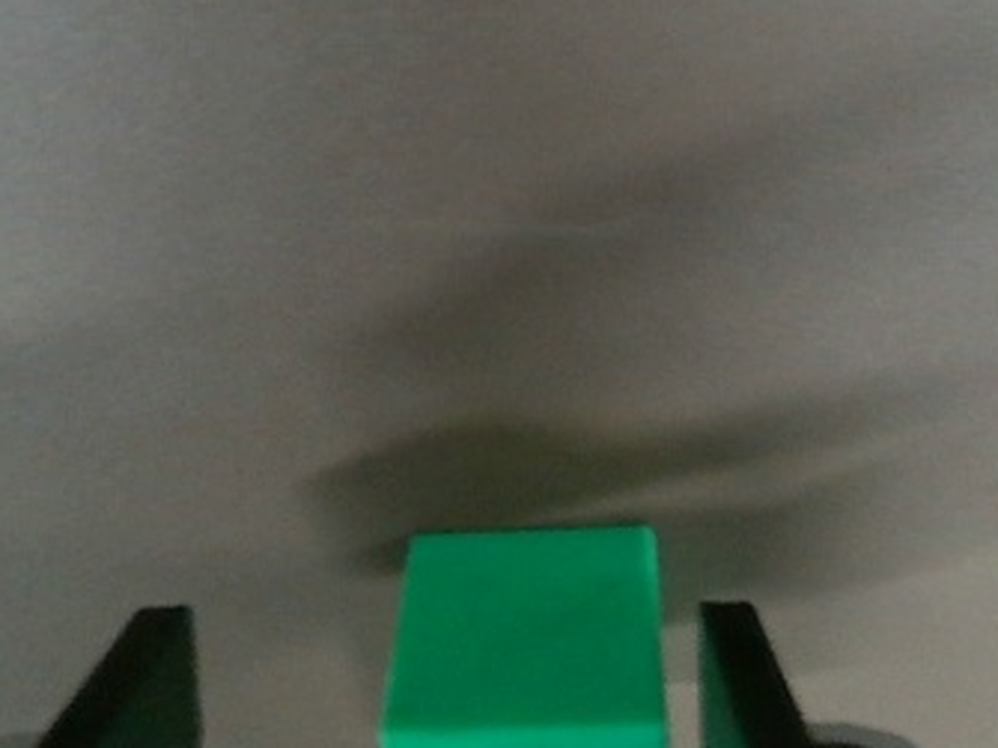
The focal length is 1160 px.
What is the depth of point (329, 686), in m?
0.185
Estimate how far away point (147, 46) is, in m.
0.134
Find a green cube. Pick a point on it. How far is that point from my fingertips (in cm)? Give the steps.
Where the fingertips would meet: at (446, 648), depth ≈ 16.4 cm
Green cube: at (525, 713), depth ≈ 14.2 cm
Forward = object depth - fingertip depth = 14.2 - 16.4 = -2.2 cm
Right of the fingertips ≈ 1.1 cm
Down from the fingertips ≈ 0.0 cm
Straight-line distance = sqrt(forward^2 + right^2 + down^2) = sqrt((-2.2)^2 + 1.1^2 + 0.0^2) = 2.5 cm
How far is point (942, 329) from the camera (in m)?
0.149
